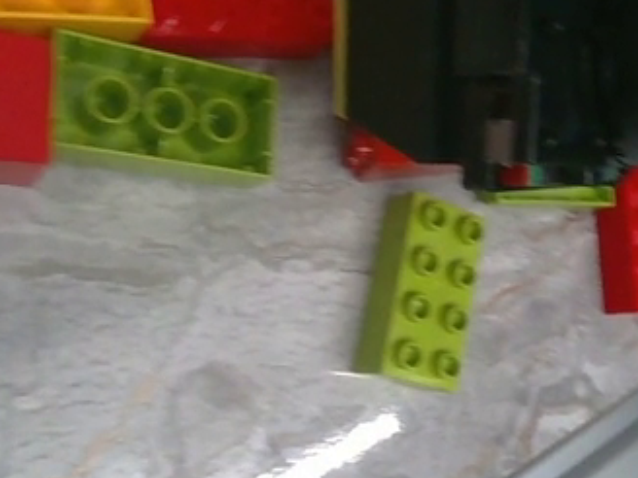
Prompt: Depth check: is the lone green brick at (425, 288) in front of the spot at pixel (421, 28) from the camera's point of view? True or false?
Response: false

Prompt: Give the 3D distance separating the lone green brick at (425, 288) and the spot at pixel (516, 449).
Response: 8 centimetres

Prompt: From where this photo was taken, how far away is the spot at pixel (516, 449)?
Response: 29 centimetres

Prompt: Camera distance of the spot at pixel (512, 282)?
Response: 30 centimetres

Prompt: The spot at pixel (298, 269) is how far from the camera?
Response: 26 centimetres

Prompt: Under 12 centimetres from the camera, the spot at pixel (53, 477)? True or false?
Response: false

